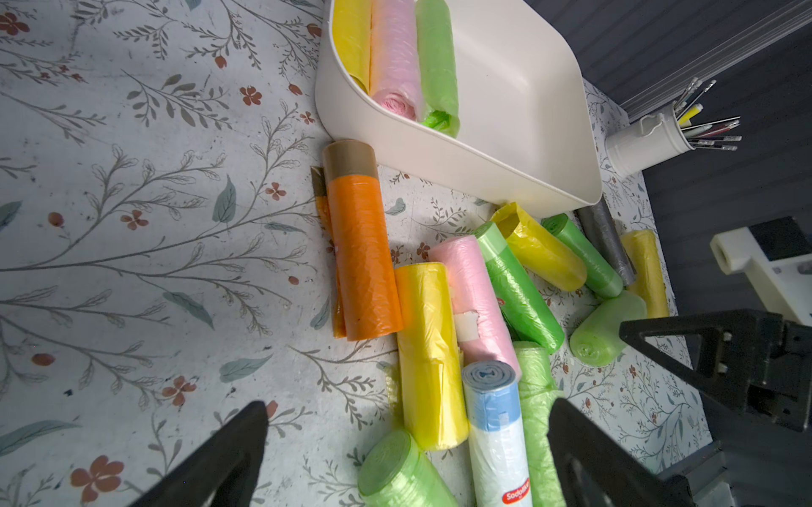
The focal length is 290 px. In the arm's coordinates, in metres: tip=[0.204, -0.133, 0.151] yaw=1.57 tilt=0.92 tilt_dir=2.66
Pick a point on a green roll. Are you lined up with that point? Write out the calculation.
Green roll: pixel (528, 315)
Where the gripper would land if lowered straight down: (307, 381)
Offset right in the image ≈ 0.211 m
Offset up in the image ≈ 0.052 m
Image right, in the arm's axes = (cos(yaw), sin(yaw)) = (cos(1.57), sin(1.57)) = (0.001, 1.000)
Image up, in the arm's axes = (-sin(yaw), cos(yaw)) = (-1.000, 0.001)
Move = offset right × image right + offset up × image up = 0.211 × (0.001, 1.000) + 0.052 × (-1.000, 0.001) = (-0.052, 0.211) m
New position = tip + move = (0.204, -0.133) + (-0.052, 0.211) = (0.152, 0.078) m
Distance to move = √((-0.052)² + 0.211²) = 0.217 m
Lined up (within 0.02 m)? 0.217 ≥ 0.02, so no
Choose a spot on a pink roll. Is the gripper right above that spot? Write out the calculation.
Pink roll: pixel (483, 336)
Where the gripper would land if lowered straight down: (307, 381)
Offset right in the image ≈ 0.136 m
Offset up in the image ≈ 0.030 m
Image right, in the arm's axes = (cos(yaw), sin(yaw)) = (cos(1.57), sin(1.57)) = (0.001, 1.000)
Image up, in the arm's axes = (-sin(yaw), cos(yaw)) = (-1.000, 0.001)
Move = offset right × image right + offset up × image up = 0.136 × (0.001, 1.000) + 0.030 × (-1.000, 0.001) = (-0.030, 0.136) m
New position = tip + move = (0.204, -0.133) + (-0.030, 0.136) = (0.174, 0.003) m
Distance to move = √((-0.030)² + 0.136²) = 0.139 m
Lined up (within 0.02 m)? 0.139 ≥ 0.02, so no
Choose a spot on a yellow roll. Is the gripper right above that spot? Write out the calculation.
Yellow roll: pixel (435, 421)
Where the gripper would land if lowered straight down: (307, 381)
Offset right in the image ≈ 0.084 m
Offset up in the image ≈ -0.026 m
Image right, in the arm's axes = (cos(yaw), sin(yaw)) = (cos(1.57), sin(1.57)) = (0.001, 1.000)
Image up, in the arm's axes = (-sin(yaw), cos(yaw)) = (-1.000, 0.001)
Move = offset right × image right + offset up × image up = 0.084 × (0.001, 1.000) + (-0.026) × (-1.000, 0.001) = (0.026, 0.084) m
New position = tip + move = (0.204, -0.133) + (0.026, 0.084) = (0.230, -0.049) m
Distance to move = √(0.026² + 0.084²) = 0.088 m
Lined up (within 0.02 m)? 0.088 ≥ 0.02, so no
